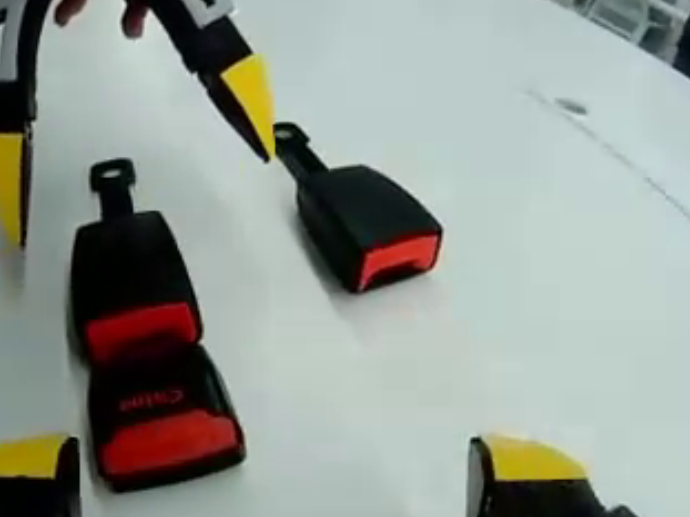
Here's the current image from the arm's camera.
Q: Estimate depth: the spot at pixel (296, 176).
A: About 291 mm
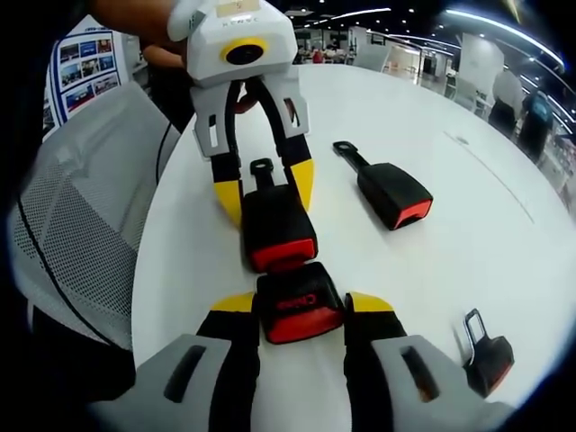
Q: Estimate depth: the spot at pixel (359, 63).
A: About 1223 mm
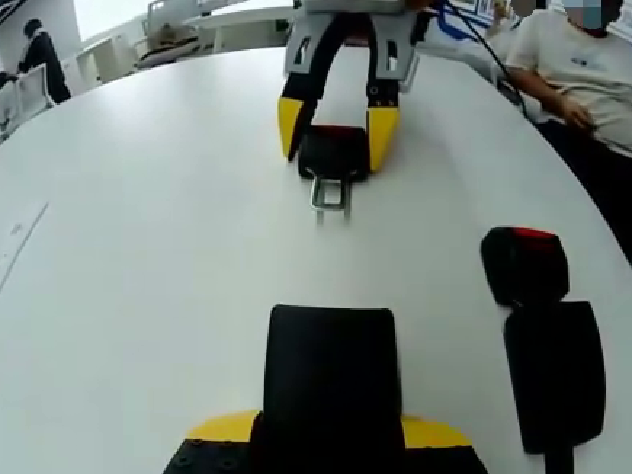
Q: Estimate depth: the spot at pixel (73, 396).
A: About 113 mm
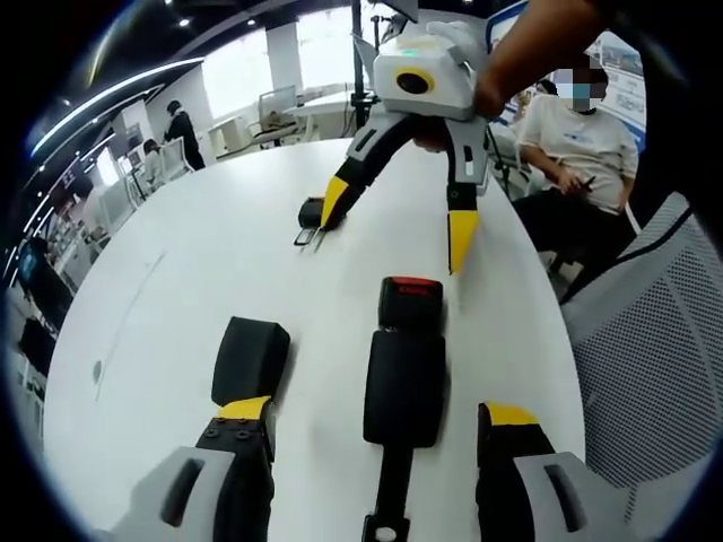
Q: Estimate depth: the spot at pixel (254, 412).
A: About 88 mm
